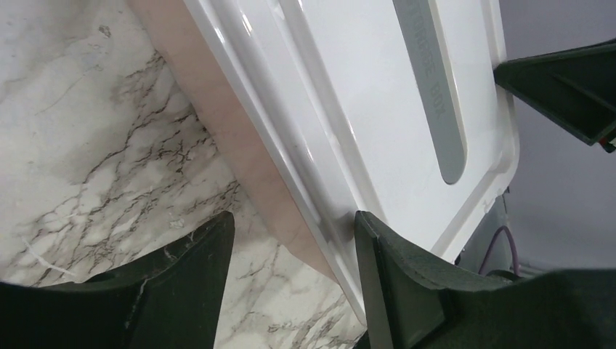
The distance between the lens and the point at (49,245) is 20 cm.
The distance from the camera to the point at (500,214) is 65 cm.
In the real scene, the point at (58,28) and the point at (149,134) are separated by 8 cm, point to point.
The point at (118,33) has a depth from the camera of 21 cm.
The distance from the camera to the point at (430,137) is 19 cm.
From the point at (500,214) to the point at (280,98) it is 68 cm.
